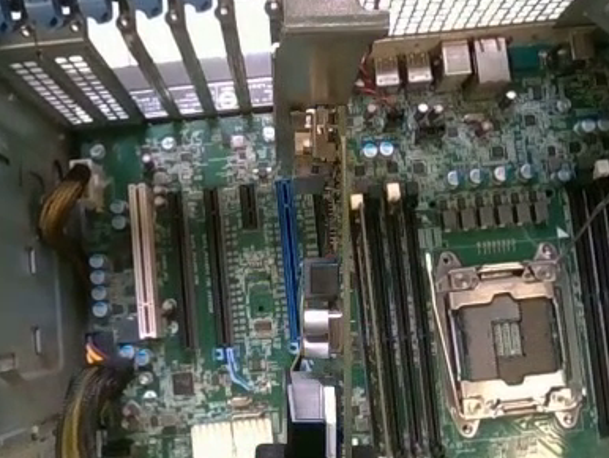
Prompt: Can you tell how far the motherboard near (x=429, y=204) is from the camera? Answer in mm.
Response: about 357 mm

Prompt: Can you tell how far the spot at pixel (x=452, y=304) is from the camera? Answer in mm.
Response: about 345 mm

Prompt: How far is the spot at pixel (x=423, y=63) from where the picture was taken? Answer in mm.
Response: about 352 mm

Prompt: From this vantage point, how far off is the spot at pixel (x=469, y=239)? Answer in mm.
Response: about 355 mm

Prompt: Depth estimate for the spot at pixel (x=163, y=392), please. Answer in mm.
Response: about 338 mm

